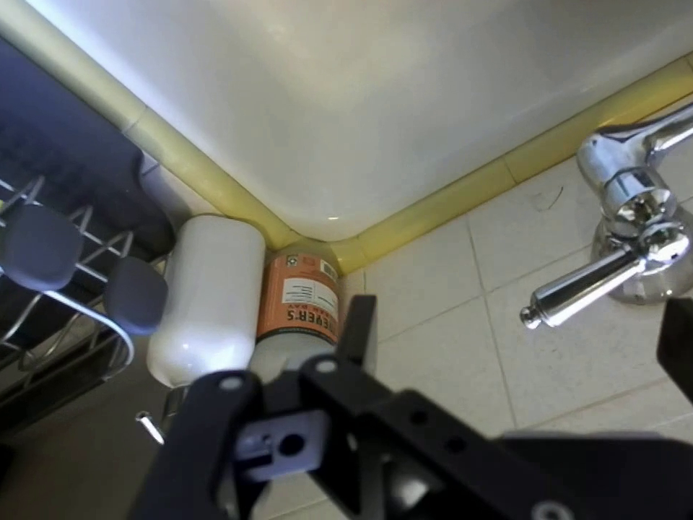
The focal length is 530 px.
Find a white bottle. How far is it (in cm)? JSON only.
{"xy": [210, 288], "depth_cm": 37.8}
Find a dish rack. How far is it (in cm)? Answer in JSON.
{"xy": [38, 245], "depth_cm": 28.9}
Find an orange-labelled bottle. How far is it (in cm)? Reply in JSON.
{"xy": [302, 296], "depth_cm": 42.2}
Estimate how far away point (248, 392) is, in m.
0.105
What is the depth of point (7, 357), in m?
0.466
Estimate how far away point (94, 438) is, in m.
0.579
